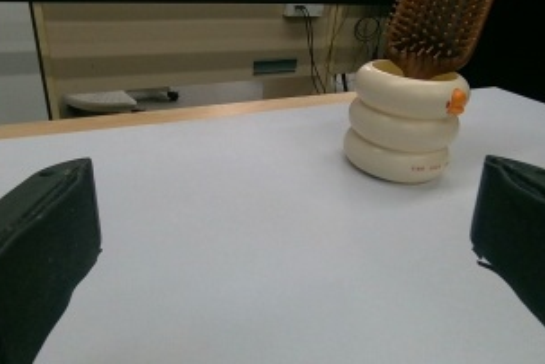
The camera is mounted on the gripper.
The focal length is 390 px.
Which half, top or bottom, does the cup occupy after the frame is given a three-quarter turn anticlockwise? -> bottom
Where should a text box go to avoid covering the cup, left or right? -> left
